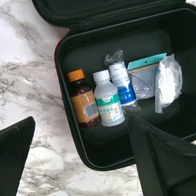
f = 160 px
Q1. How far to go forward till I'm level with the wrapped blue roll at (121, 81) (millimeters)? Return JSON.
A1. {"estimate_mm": 133}

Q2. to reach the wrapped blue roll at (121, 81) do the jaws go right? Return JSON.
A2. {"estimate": true}

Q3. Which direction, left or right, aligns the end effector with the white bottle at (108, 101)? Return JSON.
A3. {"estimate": "right"}

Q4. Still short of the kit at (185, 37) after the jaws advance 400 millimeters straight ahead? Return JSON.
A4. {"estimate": false}

